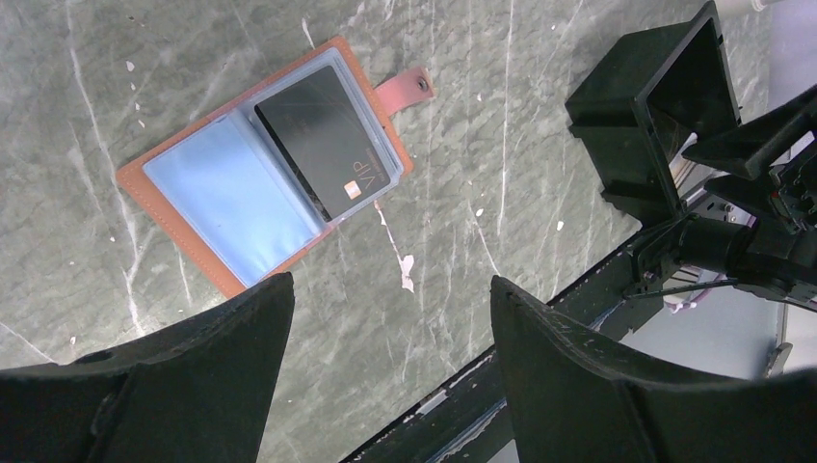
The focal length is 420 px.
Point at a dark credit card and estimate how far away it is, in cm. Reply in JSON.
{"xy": [310, 120], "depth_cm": 25.5}
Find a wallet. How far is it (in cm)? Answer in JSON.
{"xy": [259, 177], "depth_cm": 25.4}
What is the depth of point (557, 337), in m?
0.090
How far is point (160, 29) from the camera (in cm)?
22.3
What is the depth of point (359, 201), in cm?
28.4
